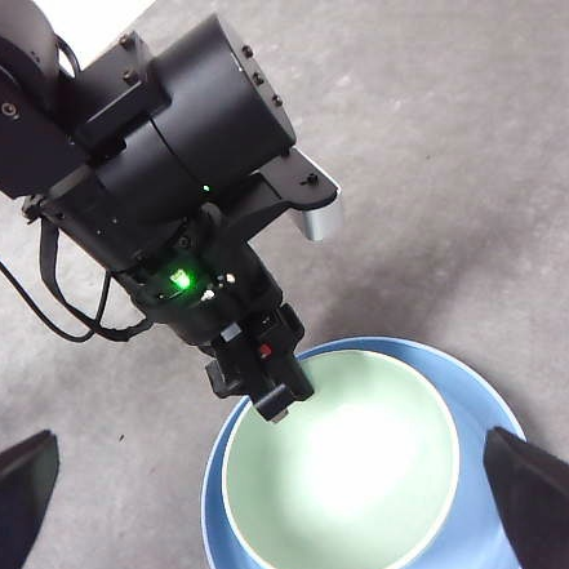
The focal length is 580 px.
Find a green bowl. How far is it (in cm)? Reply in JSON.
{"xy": [339, 490], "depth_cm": 36.3}
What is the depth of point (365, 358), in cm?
35.1
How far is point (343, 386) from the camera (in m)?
0.370
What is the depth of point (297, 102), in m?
0.623
